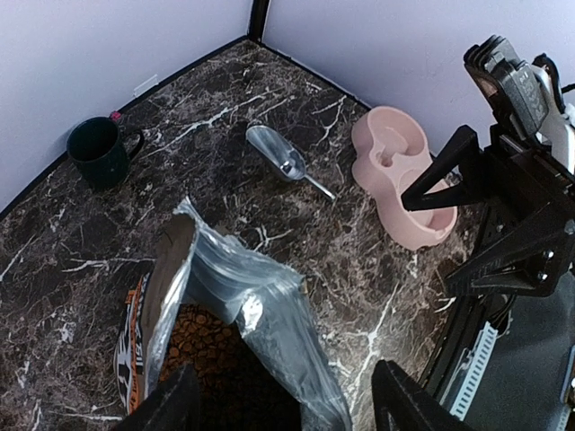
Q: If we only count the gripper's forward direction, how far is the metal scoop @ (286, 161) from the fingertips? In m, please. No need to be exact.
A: 0.41m more.
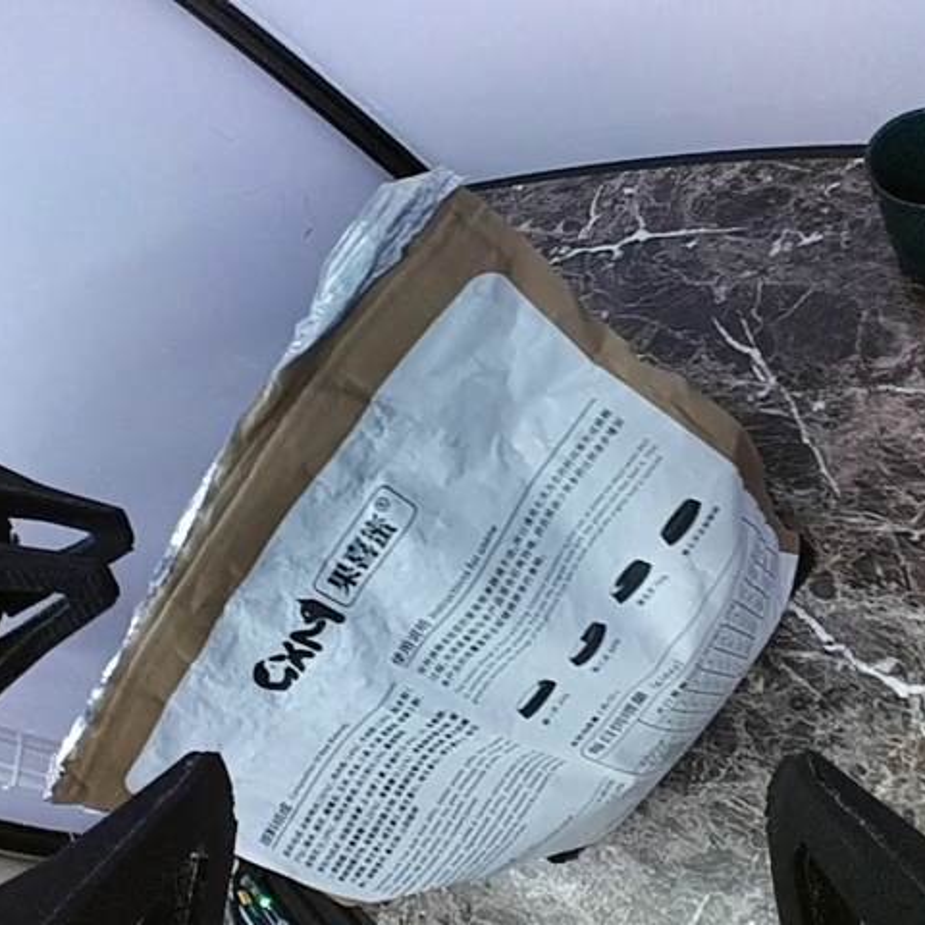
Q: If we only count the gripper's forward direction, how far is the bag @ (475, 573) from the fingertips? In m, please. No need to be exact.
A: 0.11m more.
